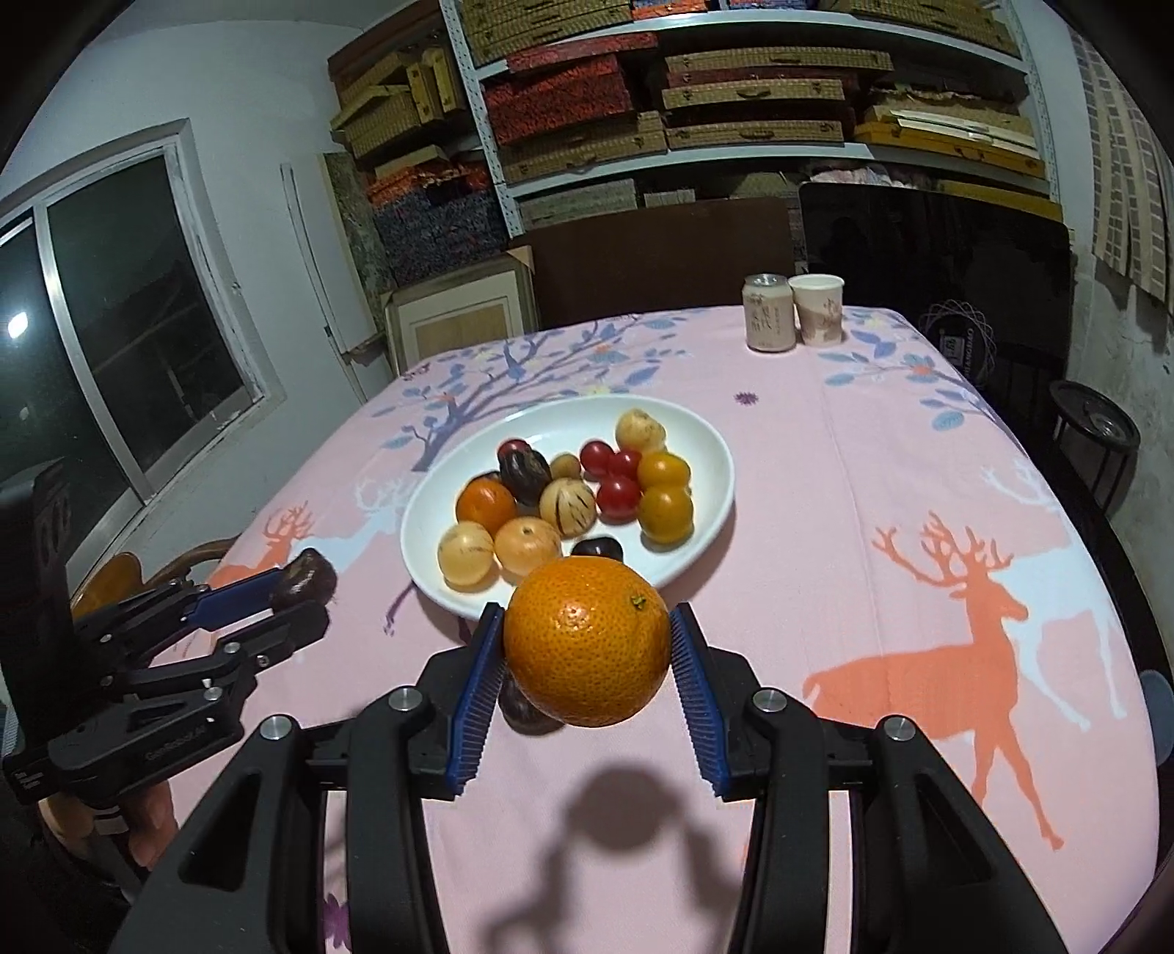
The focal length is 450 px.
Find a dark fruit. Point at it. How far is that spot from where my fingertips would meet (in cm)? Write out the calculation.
Where the fingertips would meet: pixel (594, 625), depth ≈ 12.9 cm
Dark fruit: pixel (523, 468), depth ≈ 33.2 cm
Ahead = object depth − fingertip depth = 33.2 − 12.9 = 20.3 cm
Right of the fingertips ≈ -5.1 cm
Down from the fingertips ≈ -6.0 cm
Distance = √(ahead² + right² + down²) = √(20.3² + (-5.1)² + (-6.0)²) = 21.8 cm
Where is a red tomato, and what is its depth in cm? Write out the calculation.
Pixel: (617, 498)
Edge pixels: (618, 476), (618, 522)
Size in the image = 522 − 476 = 46 px
Physical size ≈ 3.3 cm
Distance = focal length × physical size / size in the image = 450 × 3.3 / 46 = 32.3 cm
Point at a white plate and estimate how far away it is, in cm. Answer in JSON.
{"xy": [560, 425], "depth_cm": 43.4}
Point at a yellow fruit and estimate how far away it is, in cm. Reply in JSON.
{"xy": [585, 637], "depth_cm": 10.4}
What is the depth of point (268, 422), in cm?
121.5
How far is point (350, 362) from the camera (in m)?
1.50
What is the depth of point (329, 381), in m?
1.43
